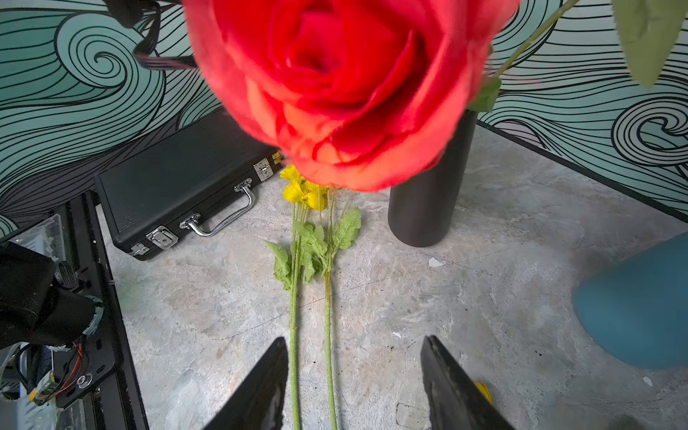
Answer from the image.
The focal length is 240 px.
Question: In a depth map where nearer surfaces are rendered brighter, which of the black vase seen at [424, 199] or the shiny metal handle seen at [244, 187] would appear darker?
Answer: the shiny metal handle

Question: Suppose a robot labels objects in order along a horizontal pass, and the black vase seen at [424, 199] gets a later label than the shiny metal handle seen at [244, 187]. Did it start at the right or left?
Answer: left

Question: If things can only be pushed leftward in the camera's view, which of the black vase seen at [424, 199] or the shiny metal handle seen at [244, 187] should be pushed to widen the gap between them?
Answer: the shiny metal handle

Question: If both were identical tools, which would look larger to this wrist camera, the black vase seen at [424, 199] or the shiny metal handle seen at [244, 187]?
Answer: the black vase

